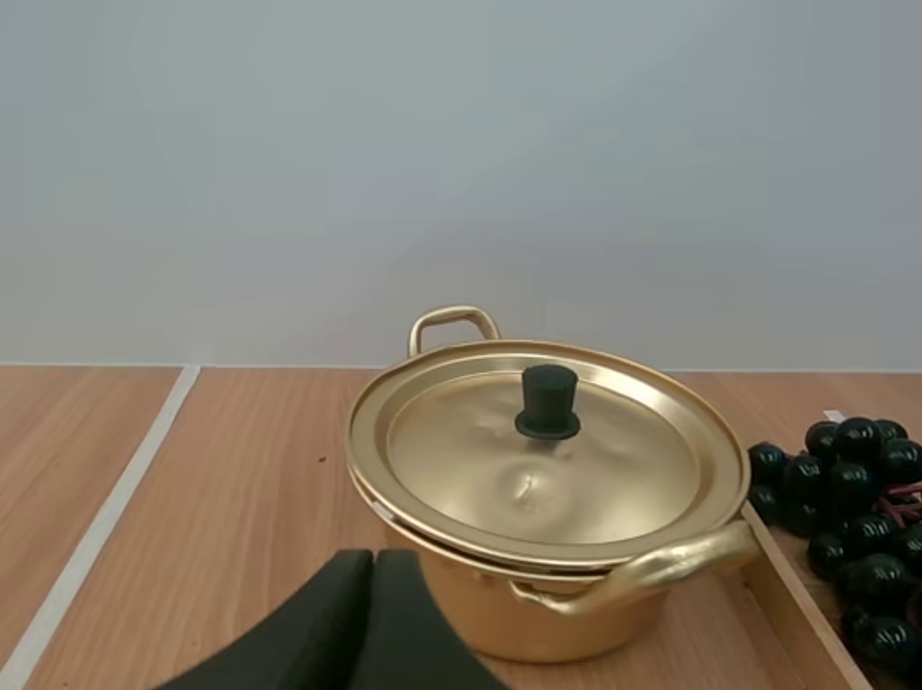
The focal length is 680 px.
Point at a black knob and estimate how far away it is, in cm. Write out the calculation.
Pixel: (546, 418)
Edges: (547, 364), (547, 439)
Apparent size = 439 - 364 = 75 px
Physical size ≈ 3.1 cm
Depth = focal length * physical size / apparent size = 680 * 3.1 / 75 = 28.1 cm
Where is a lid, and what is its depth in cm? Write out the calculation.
Pixel: (577, 464)
Edges: (347, 433), (746, 480)
Apparent size = sqrt((746 - 347)^2 + (480 - 433)^2) = 402 px
Physical size ≈ 16.5 cm
Depth = focal length * physical size / apparent size = 680 * 16.5 / 402 = 27.9 cm
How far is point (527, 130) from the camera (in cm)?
41.6
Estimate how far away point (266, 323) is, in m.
0.477
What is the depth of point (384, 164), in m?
0.423
